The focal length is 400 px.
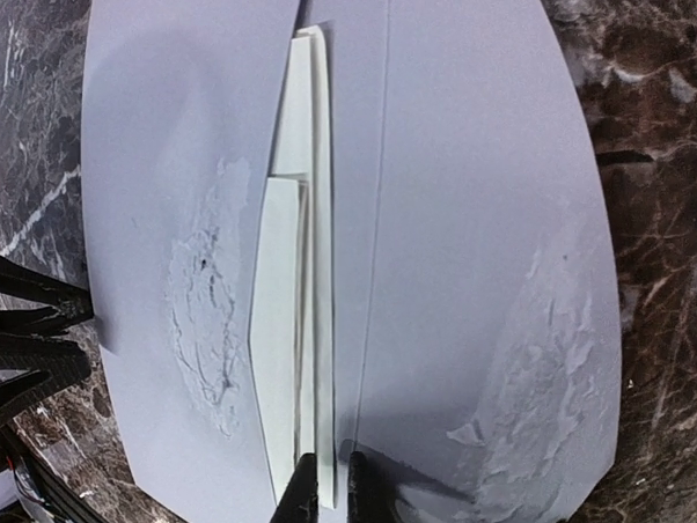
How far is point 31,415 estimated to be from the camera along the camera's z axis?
0.230m

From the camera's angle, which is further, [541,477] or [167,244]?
[167,244]

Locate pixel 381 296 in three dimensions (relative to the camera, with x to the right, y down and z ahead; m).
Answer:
(0.007, 0.007, 0.082)

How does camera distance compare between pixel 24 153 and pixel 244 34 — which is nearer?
pixel 244 34

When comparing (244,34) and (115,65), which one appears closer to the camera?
(244,34)

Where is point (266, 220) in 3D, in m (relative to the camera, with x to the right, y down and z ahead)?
(-0.019, -0.009, 0.089)

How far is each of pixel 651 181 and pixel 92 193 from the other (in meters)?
0.161

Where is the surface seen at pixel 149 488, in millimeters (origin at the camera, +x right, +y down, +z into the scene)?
(-95, 110, 153)

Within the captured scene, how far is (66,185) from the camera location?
13.1 cm

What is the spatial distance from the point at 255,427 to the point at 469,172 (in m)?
0.087

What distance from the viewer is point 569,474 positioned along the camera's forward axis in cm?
7.2

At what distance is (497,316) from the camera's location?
0.073m

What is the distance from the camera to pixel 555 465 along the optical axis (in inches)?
2.88

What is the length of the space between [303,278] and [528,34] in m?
0.068

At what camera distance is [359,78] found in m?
0.074

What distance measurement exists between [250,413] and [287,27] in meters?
0.100

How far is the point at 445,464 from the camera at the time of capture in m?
0.082

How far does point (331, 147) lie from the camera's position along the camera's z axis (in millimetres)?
80

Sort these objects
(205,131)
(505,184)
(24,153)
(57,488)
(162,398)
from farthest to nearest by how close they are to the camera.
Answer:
(57,488), (24,153), (162,398), (205,131), (505,184)

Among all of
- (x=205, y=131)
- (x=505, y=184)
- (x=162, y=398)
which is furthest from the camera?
(x=162, y=398)

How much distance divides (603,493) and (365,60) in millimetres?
111

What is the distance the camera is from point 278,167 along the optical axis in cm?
8.5

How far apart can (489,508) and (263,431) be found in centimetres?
6.4
